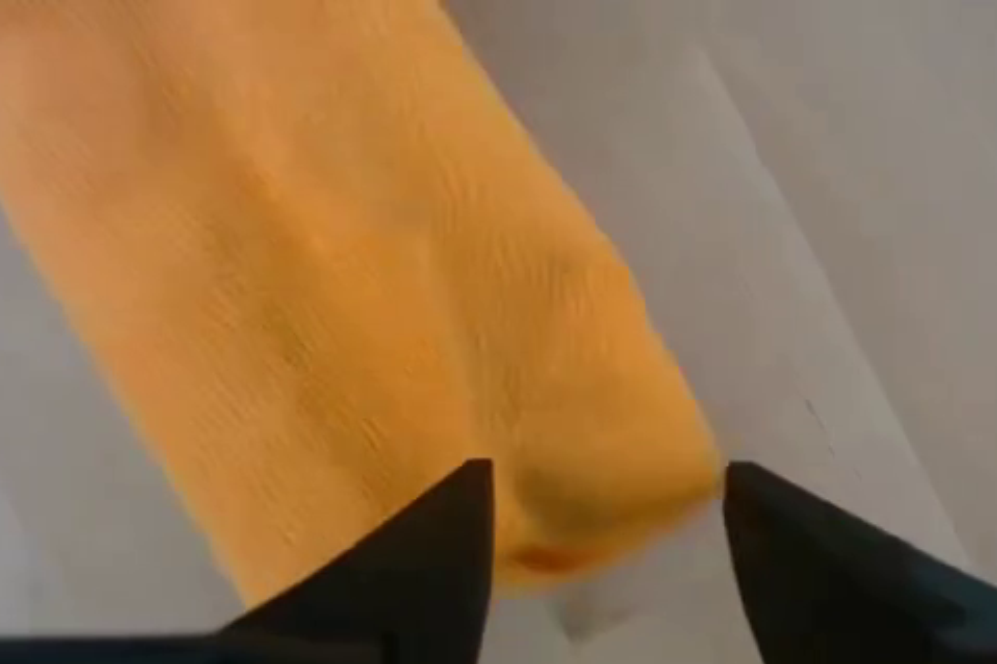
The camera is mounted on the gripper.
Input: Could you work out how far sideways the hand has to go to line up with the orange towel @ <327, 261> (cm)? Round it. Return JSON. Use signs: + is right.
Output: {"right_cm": -6}
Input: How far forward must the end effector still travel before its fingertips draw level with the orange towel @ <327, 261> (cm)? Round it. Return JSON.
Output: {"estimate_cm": 5}
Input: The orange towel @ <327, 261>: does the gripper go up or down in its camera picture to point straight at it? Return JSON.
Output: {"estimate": "up"}
